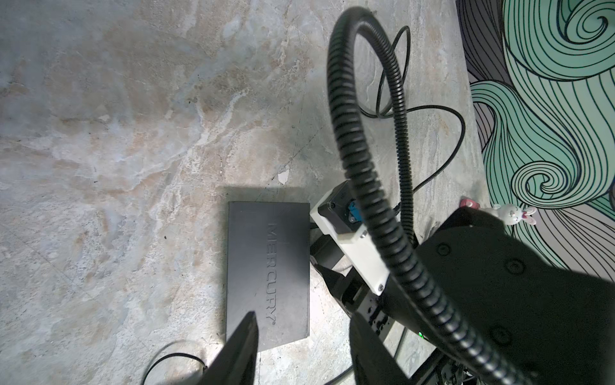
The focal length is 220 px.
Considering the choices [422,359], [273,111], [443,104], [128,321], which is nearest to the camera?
[128,321]

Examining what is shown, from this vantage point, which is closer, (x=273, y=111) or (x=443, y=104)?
(x=273, y=111)

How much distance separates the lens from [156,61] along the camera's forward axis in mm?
228

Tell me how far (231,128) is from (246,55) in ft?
0.303

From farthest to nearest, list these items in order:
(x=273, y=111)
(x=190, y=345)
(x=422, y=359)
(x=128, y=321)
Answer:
(x=422, y=359), (x=273, y=111), (x=190, y=345), (x=128, y=321)

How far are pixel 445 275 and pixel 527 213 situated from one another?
0.532 metres

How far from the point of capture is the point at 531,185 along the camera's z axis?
55.2cm

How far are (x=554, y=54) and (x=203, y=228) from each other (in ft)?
2.512

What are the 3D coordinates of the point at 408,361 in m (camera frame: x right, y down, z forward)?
(0.196, 0.281, 0.397)

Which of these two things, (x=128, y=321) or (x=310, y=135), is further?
(x=310, y=135)

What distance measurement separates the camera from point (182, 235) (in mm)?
234

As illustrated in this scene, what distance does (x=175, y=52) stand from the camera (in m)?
0.236

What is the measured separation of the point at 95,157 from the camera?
0.663 feet

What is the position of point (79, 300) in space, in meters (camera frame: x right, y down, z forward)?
(-0.201, 0.086, 0.193)

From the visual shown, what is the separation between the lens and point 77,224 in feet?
0.639

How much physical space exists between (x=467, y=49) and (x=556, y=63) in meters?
0.185

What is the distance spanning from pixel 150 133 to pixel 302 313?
25.8 centimetres

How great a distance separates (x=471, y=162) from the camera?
530 millimetres

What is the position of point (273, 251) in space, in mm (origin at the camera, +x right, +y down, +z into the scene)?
(-35, 60, 256)

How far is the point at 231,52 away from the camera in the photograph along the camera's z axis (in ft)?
0.869

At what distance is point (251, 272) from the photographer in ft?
0.800

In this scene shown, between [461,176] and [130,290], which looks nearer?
[130,290]

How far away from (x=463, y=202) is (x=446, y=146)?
129 millimetres
